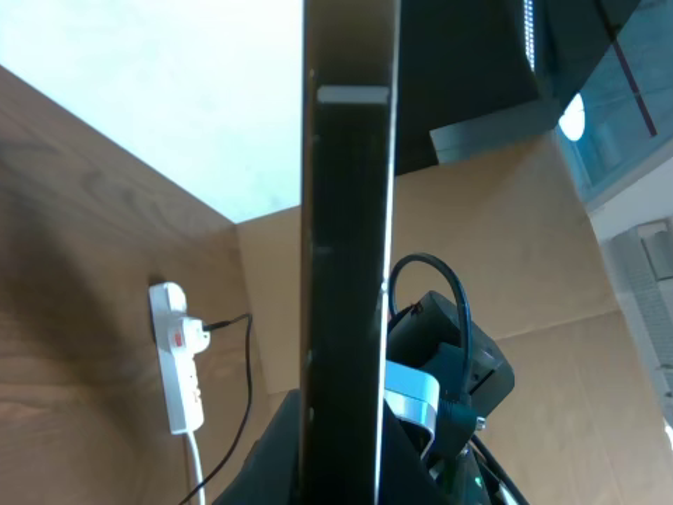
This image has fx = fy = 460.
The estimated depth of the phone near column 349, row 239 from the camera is 0.054 metres.
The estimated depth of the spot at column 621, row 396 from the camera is 0.885 metres.
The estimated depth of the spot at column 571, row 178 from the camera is 0.960 metres.
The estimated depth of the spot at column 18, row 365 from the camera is 0.397 metres.
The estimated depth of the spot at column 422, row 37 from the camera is 0.716 metres.
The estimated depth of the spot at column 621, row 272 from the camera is 3.191 metres.
